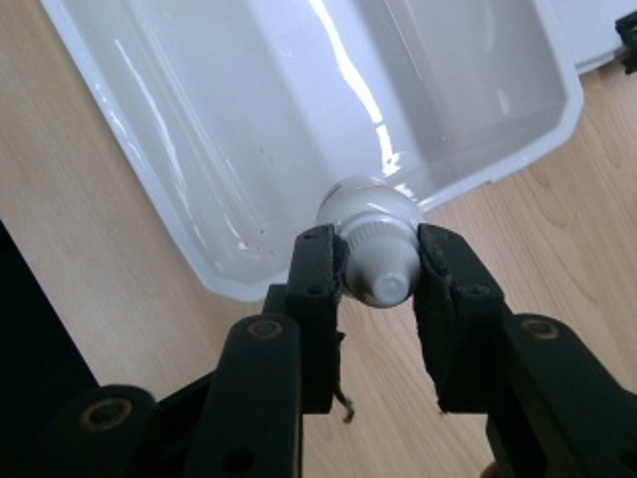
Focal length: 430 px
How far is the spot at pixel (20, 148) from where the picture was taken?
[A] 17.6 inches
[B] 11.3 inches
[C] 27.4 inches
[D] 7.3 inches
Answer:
B
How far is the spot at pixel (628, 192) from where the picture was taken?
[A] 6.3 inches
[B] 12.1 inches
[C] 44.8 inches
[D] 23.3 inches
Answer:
B
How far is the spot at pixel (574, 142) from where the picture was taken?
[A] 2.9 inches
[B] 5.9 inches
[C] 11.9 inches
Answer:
C
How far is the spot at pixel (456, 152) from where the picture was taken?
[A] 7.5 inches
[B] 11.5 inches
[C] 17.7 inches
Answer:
B
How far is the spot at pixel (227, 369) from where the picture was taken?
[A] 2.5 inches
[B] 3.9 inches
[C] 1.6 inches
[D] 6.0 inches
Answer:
A
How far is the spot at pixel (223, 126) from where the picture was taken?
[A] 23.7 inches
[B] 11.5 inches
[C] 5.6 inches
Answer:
B
